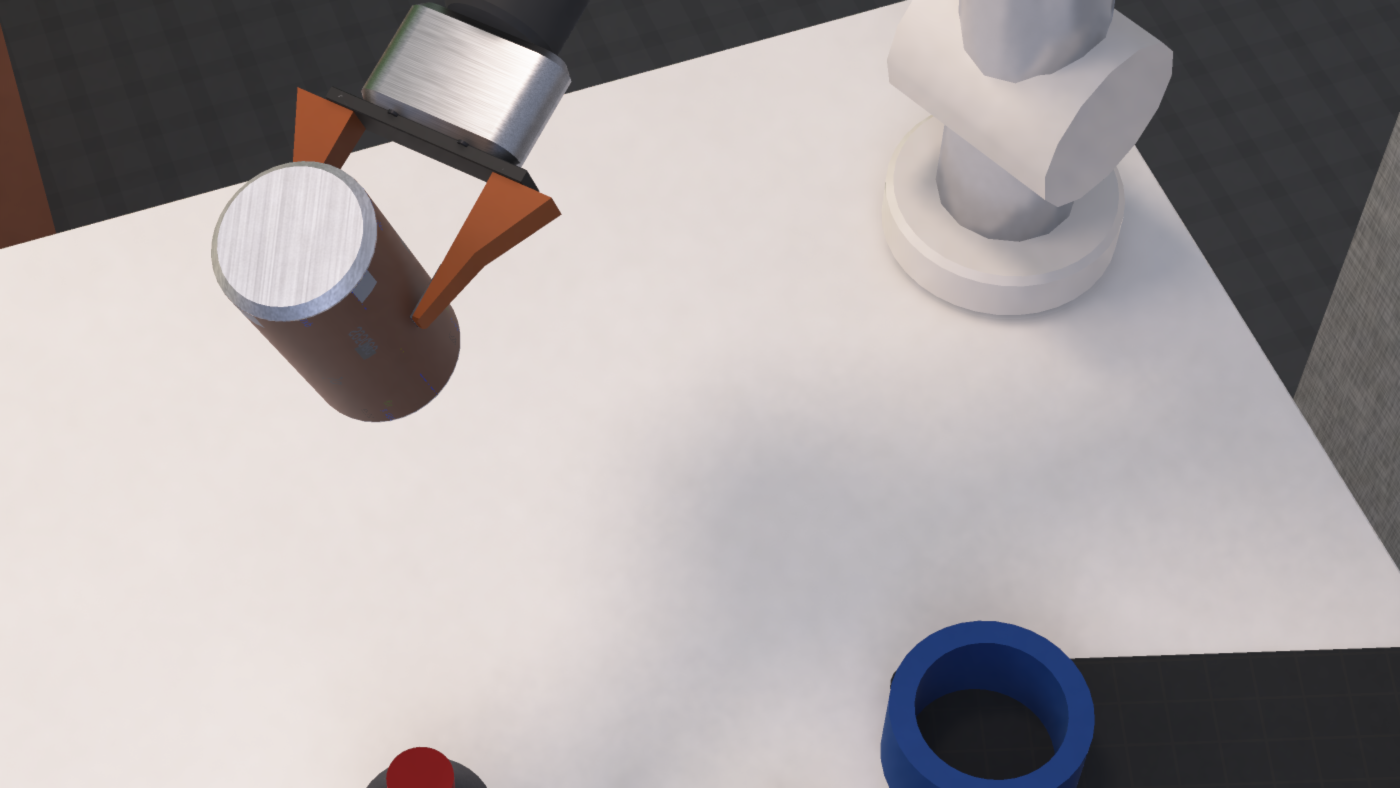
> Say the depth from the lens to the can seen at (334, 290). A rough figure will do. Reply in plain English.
About 1.0 metres.
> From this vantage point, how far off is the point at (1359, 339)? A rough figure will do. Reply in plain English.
2.2 metres, roughly.
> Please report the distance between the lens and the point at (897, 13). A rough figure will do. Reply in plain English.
I'd estimate 1.7 metres.
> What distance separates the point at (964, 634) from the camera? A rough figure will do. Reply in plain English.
Approximately 1.4 metres.
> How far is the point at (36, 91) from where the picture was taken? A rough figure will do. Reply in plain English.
It's roughly 2.7 metres from the lens.
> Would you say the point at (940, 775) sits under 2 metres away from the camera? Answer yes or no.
yes
